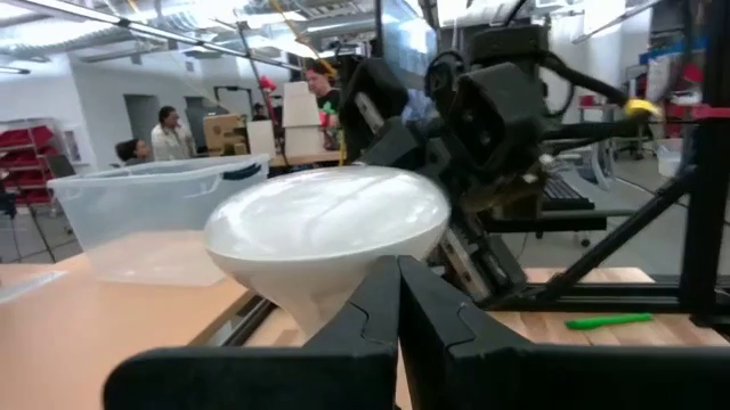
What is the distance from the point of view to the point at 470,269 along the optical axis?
0.254m

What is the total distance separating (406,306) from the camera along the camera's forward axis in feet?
0.279

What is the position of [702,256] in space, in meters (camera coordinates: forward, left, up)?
(0.542, -0.497, -0.073)

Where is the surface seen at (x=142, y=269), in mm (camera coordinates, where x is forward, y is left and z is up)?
(777, 480, -131)

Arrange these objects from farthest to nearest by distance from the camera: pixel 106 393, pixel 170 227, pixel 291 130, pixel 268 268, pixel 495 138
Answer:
pixel 291 130, pixel 170 227, pixel 495 138, pixel 268 268, pixel 106 393

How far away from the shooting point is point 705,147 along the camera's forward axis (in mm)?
507

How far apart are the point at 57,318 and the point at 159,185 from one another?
0.995 feet

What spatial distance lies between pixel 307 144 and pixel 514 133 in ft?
6.482

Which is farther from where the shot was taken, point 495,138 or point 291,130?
point 291,130

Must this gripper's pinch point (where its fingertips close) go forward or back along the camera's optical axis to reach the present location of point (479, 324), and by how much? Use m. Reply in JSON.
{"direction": "back", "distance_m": 0.045}

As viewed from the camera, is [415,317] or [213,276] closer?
[415,317]

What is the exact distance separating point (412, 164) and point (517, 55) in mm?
122

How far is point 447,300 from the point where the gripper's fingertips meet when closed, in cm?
3.5

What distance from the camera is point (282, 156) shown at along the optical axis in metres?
2.071

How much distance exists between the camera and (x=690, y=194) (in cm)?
53.3

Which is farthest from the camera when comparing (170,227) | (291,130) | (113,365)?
(291,130)

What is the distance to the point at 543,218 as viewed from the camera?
940 mm

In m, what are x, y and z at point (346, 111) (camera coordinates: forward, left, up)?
(0.299, 0.018, 0.078)

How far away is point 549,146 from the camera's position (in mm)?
240

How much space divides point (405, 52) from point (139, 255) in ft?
2.689

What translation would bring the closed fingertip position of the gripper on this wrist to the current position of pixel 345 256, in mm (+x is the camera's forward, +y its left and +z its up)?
(2, 17, 4)

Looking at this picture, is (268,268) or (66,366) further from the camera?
(66,366)

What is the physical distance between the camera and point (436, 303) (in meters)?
0.074

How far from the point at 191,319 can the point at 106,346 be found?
121 mm

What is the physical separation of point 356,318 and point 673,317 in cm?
69.6

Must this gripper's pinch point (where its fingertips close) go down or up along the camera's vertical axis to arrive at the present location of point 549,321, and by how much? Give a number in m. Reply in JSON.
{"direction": "down", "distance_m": 0.161}

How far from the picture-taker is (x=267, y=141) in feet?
6.848
